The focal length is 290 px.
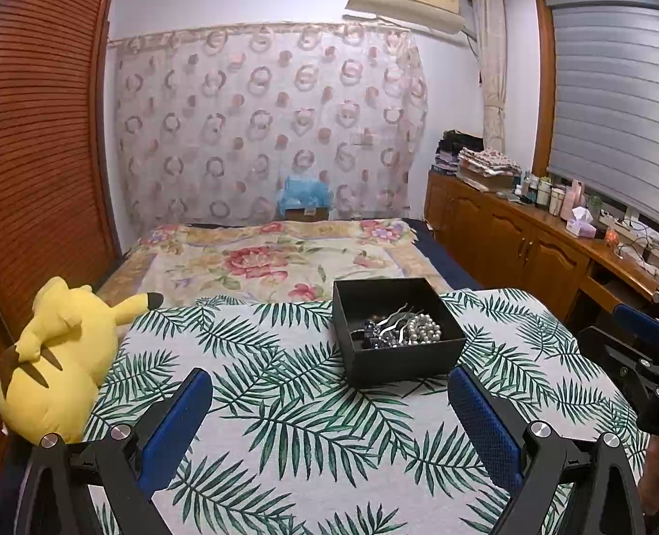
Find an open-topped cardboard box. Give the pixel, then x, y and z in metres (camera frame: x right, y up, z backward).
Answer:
(398, 332), at (0.080, -0.075, -0.329)

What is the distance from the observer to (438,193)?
2.101m

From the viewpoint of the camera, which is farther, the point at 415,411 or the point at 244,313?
the point at 244,313

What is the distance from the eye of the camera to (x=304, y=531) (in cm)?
15.6

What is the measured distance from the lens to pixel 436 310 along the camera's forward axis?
0.352 metres

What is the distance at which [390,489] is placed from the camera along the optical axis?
0.190 m

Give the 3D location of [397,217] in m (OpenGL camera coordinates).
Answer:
(0.533, 0.397, -2.257)

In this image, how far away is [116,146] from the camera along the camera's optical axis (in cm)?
162.3

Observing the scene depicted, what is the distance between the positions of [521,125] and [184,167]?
2.403m

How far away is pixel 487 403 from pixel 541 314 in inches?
18.21

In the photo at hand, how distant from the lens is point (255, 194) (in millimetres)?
2045

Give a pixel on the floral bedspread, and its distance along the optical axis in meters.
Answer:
(259, 258), 1.188 meters

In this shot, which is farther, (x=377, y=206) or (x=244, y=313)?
(x=377, y=206)

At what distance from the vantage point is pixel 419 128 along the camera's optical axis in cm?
199.9

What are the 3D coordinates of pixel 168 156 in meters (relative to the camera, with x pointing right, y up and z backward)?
(-1.139, 0.806, -1.771)

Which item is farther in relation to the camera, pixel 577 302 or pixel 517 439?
pixel 577 302

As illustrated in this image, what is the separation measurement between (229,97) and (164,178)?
0.741 metres

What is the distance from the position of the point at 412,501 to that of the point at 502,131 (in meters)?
2.297

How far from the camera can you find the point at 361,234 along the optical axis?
1.440 m
